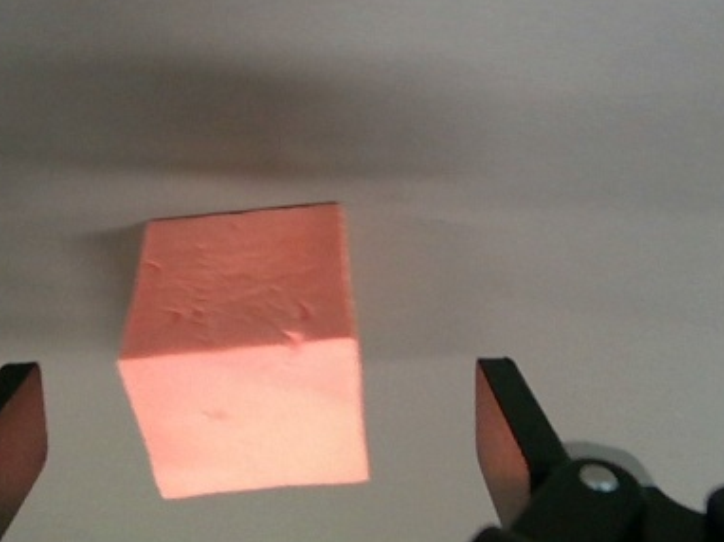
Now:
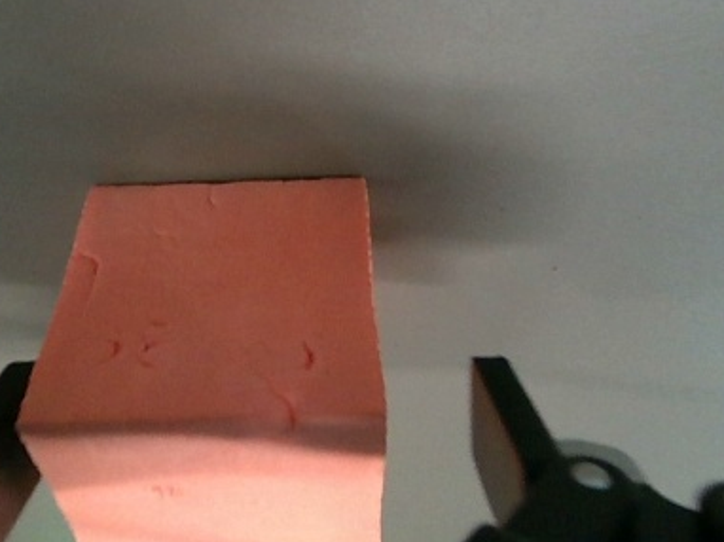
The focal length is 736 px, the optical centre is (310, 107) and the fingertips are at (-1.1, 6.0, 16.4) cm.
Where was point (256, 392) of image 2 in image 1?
[270, 334]
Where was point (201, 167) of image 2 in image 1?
[219, 199]
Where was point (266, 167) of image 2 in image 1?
[267, 196]
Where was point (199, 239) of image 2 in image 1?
[228, 249]
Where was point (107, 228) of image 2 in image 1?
[163, 246]
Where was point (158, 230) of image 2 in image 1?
[198, 245]
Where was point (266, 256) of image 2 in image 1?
[272, 254]
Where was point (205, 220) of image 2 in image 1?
[231, 237]
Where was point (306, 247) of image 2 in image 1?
[299, 246]
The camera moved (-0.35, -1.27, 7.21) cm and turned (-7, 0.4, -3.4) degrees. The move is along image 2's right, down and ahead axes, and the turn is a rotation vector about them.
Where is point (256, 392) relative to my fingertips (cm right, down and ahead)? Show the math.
In image 1: (270, 334)
Lens distortion: small
With the camera's turn undone = (270, 334) rotated by (7, -0.4, 3.4) degrees = (256, 236)
Parallax in y = 236 - 392 = -156 px
Pixels from centre = 236 - 107 = 129 px
Depth = (focal length * move down - pixels from centre * move ahead) / parallax = (736 * (-1.27) - 129 * 7.21) / (-156) = (-934.72 - 930.09) / (-156) = -1864.81 / (-156) = 12.0 cm
Right of the camera = (x - centre x) * depth / focal length = (256 - 310) * 12.0 / 736 = -0.9 cm
Down from the camera = (y - centre y) * depth / focal length = (392 - 107) * 12.0 / 736 = 4.6 cm
Offset = (right, down, depth) - fingertips = (-0.9, 4.6, 12.0) - (-1.1, 6.0, 16.4) = (0.2, -1.4, -4.4) cm
Is that point where the fingertips would close? no
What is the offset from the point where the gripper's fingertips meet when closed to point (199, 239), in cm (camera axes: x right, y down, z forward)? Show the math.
In image 1: (228, 249)
Lens distortion: small
With the camera's turn undone = (228, 249) rotated by (7, -0.4, 3.4) degrees = (219, 152)
Parallax in y = 152 - 239 = -87 px
Pixels from centre = 152 - 107 = 45 px
Depth = (focal length * move down - pixels from centre * move ahead) / parallax = (736 * (-1.27) - 45 * 7.21) / (-87) = (-934.72 - 324.45) / (-87) = -1259.17 / (-87) = 14.5 cm
Right of the camera = (x - centre x) * depth / focal length = (199 - 310) * 14.5 / 736 = -2.2 cm
Down from the camera = (y - centre y) * depth / focal length = (239 - 107) * 14.5 / 736 = 2.6 cm
Offset = (right, down, depth) - fingertips = (-2.2, 2.6, 14.5) - (-1.1, 6.0, 16.4) = (-1.1, -3.4, -1.9) cm
Is that point where the fingertips would close? no
